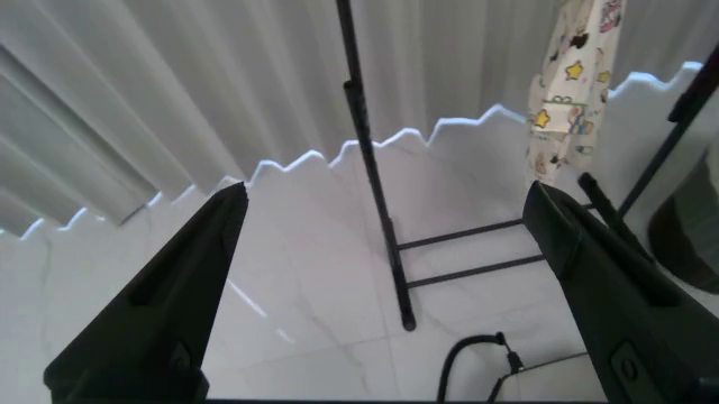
Q: how far is it the surface at (303,326) to the surface at (126,260)
Roughly is fine.
A: The Euclidean distance from the surface at (303,326) to the surface at (126,260) measures 0.8 meters.
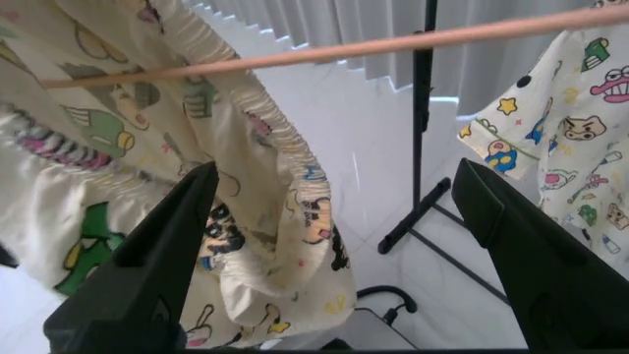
Q: how far is it the surface at (584,146) to the surface at (380,303)
Roughly is fine.
A: The Euclidean distance from the surface at (584,146) to the surface at (380,303) measures 0.8 meters.
